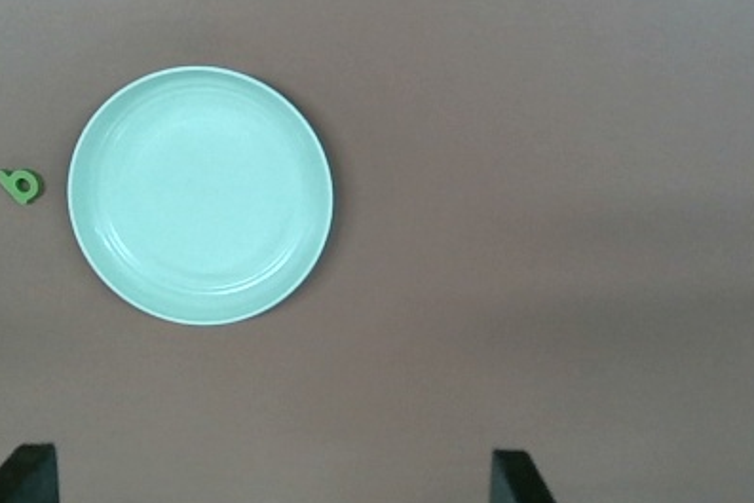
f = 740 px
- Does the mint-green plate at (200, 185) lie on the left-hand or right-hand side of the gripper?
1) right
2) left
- 2
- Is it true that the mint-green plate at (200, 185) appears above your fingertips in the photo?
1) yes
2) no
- 1
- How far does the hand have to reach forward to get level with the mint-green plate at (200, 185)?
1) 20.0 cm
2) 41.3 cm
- 2
